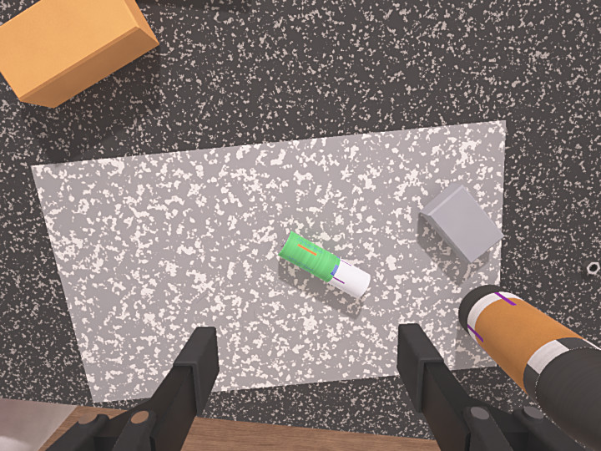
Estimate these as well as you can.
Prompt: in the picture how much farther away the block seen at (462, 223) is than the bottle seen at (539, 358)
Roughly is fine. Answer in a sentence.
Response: The range offset of the block seen at (462, 223) beyond the bottle seen at (539, 358) is 2 inches.

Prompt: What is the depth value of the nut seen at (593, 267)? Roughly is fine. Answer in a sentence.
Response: The camera sees the nut seen at (593, 267) at a depth of 10 inches.

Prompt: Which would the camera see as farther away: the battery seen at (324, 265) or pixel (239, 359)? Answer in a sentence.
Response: Seen from the camera, of the battery seen at (324, 265) and pixel (239, 359) the further one is pixel (239, 359).

